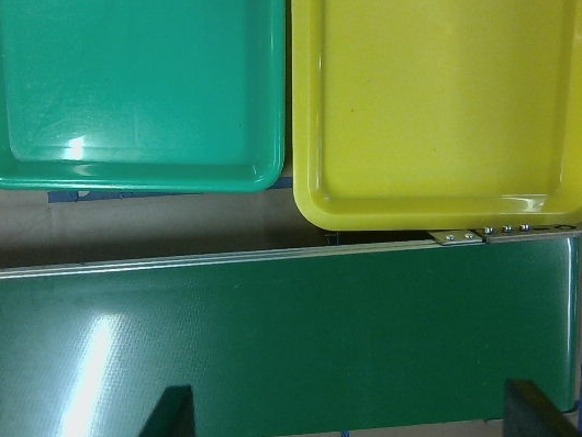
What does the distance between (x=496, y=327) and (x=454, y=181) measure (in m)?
0.130

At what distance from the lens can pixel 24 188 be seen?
0.426 metres

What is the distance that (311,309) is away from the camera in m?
0.398

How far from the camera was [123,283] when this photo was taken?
0.394 m

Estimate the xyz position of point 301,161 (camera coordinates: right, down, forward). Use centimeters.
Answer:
(0.9, -4.6, 41.5)

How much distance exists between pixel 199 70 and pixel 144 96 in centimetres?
5.1

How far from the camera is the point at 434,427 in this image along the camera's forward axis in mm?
498

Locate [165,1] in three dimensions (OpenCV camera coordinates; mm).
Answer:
(-103, -178, 417)

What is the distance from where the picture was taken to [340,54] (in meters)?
0.425

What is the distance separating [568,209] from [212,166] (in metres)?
0.310

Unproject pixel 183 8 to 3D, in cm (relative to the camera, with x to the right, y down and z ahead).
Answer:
(-8.8, -17.3, 41.8)

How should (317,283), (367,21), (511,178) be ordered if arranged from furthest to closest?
(511,178) > (367,21) > (317,283)

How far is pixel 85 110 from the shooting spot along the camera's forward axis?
0.435 meters

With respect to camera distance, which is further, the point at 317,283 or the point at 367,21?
the point at 367,21

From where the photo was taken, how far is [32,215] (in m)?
0.456

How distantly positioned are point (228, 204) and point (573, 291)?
29.5cm

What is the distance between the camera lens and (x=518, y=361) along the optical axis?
0.407 meters

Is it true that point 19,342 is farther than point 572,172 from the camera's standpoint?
No

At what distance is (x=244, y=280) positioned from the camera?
393 mm

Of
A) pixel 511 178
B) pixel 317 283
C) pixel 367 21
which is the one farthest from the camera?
pixel 511 178

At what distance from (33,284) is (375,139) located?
0.297 meters

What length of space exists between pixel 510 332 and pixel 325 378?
15.2cm

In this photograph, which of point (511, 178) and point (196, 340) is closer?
point (196, 340)
